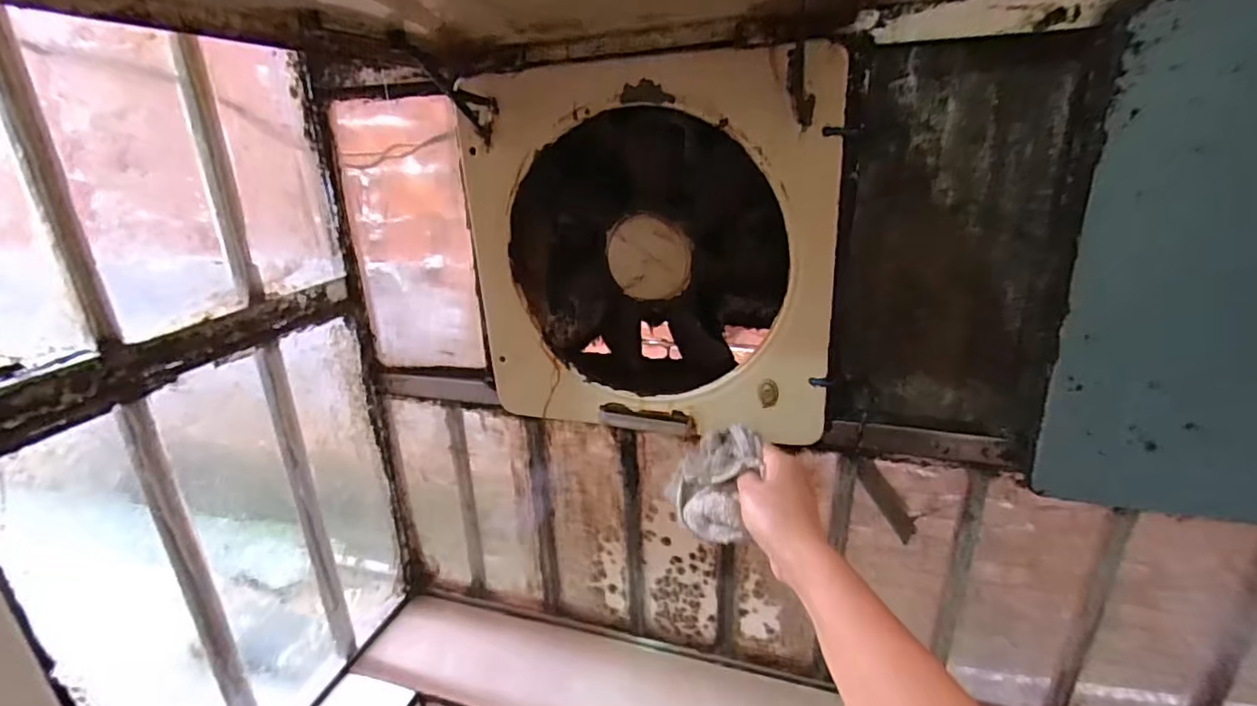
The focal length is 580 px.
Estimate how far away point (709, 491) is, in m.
0.46
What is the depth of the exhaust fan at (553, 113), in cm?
54.1
